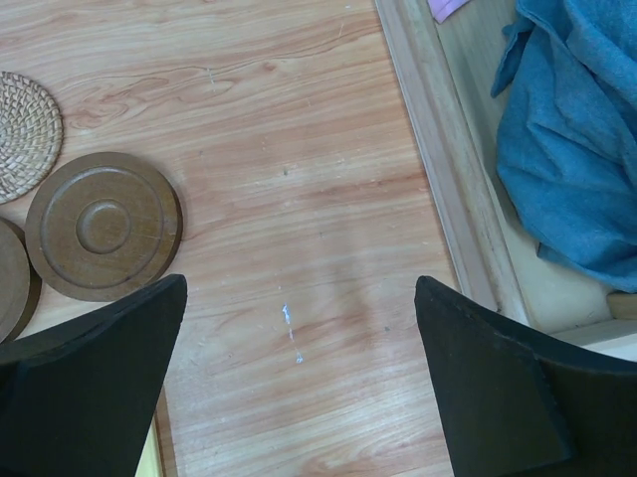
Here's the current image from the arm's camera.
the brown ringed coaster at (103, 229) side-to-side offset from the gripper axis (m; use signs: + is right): -0.148
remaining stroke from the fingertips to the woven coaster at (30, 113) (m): 0.182
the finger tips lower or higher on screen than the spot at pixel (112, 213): lower
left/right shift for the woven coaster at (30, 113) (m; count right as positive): -0.214
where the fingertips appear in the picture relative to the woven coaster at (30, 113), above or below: below
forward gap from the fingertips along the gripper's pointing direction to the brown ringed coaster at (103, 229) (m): 0.102
